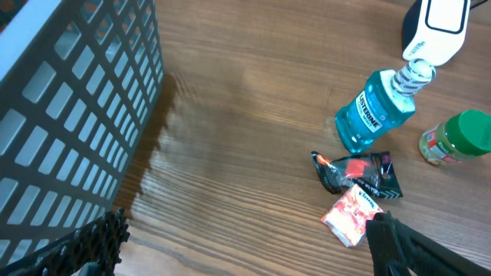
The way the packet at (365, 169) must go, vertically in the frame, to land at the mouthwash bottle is up.
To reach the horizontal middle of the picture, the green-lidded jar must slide left.
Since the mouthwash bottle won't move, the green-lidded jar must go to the left in the image to meet it.
